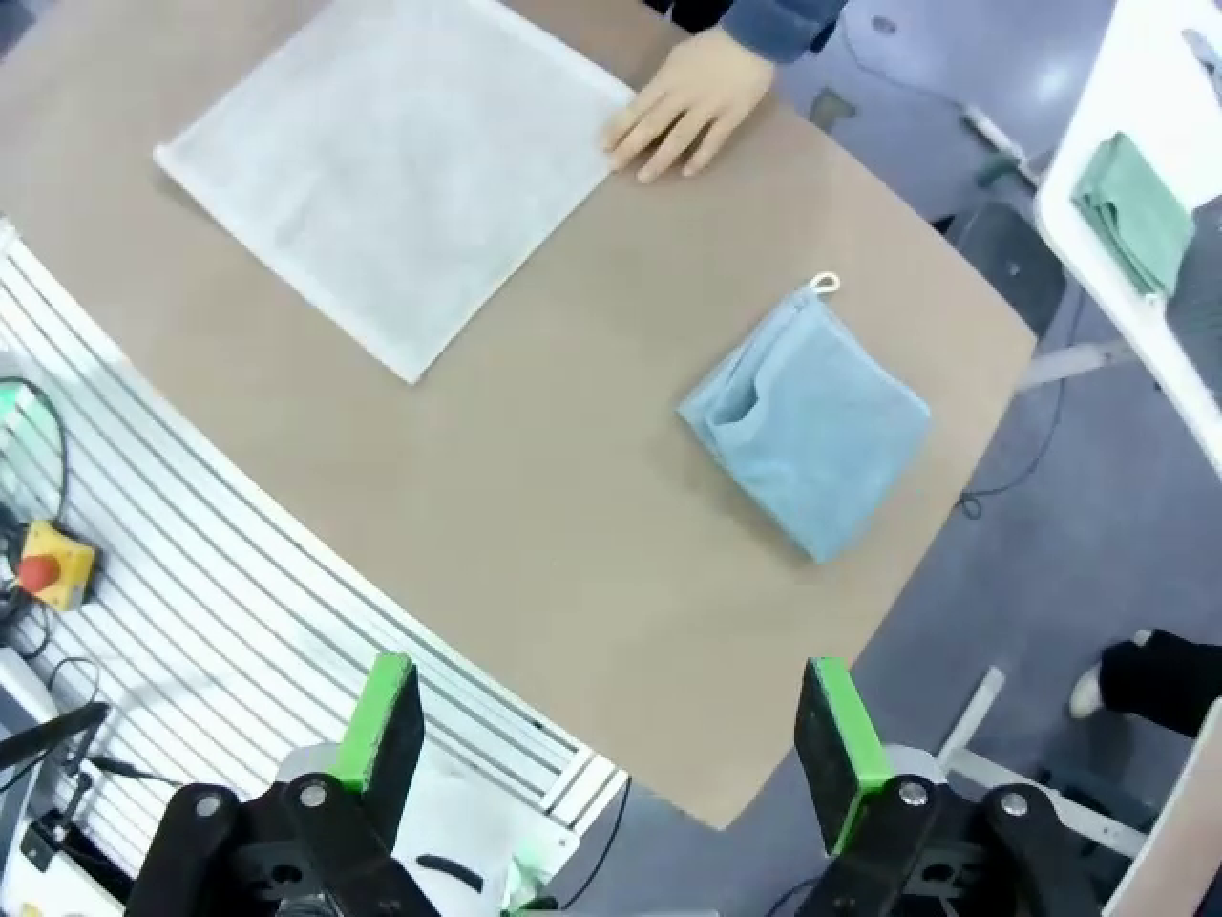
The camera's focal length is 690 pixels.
Edge to edge, how wide is the light blue-grey towel located at [799, 415]? Round it.
approx. 18 cm
Let me know the depth of the cloth located at [409, 148]. Round it.
approx. 56 cm
